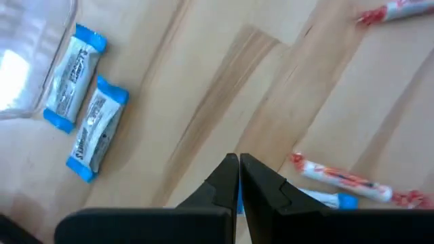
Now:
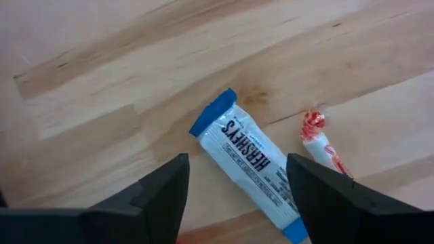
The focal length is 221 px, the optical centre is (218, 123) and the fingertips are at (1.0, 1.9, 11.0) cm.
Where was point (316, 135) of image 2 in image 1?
[304, 166]
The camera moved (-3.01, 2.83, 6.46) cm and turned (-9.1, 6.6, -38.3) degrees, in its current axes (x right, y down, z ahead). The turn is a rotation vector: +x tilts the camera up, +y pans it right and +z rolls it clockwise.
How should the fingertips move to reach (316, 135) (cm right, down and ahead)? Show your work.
Match in image 1: (304, 166)
Lens distortion: small
With the camera's turn undone = (304, 166) rotated by (9.1, -6.6, 38.3) degrees = (244, 165)
Shift in x = 244 − 316 = -72 px
Pixels from centre = 244 − 218 = 26 px
Depth = (focal length × move right − pixels from centre × move ahead) / shift = (221 × (-3.01) − 26 × 6.46) / (-72) = (-665.21 − 167.96) / (-72) = -833.17 / (-72) = 11.6 cm
Right of the camera = (x − centre x) × depth / focal length = (316 − 218) × 11.6 / 221 = 5.1 cm
Down from the camera = (y − centre y) × depth / focal length = (135 − 123) × 11.6 / 221 = 0.6 cm
From the fingertips = (right, down, depth) − fingertips = (5.1, 0.6, 11.6) − (1.0, 1.9, 11.0) = (4.1, -1.3, 0.6) cm
Between the fingers? maybe
